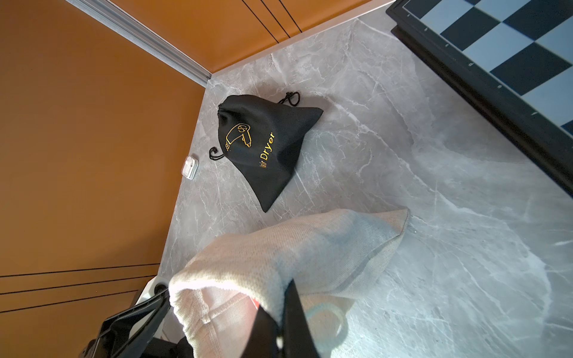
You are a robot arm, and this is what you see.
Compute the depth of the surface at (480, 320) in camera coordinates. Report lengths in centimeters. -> 19.2
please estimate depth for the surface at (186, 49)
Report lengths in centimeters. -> 62.9
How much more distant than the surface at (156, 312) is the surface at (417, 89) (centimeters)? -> 8.7
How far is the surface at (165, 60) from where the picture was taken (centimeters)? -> 64.0
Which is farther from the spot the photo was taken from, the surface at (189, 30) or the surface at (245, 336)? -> surface at (189, 30)
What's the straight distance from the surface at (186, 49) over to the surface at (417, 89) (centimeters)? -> 65.2
